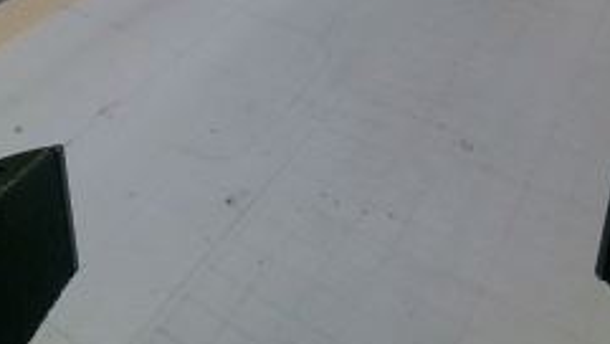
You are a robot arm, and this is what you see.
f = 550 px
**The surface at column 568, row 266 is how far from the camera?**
11.2 in

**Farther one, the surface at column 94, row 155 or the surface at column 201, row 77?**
the surface at column 201, row 77

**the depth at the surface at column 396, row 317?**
10.4 in

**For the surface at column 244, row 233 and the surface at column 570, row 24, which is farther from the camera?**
the surface at column 570, row 24

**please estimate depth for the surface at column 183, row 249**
11.3 in

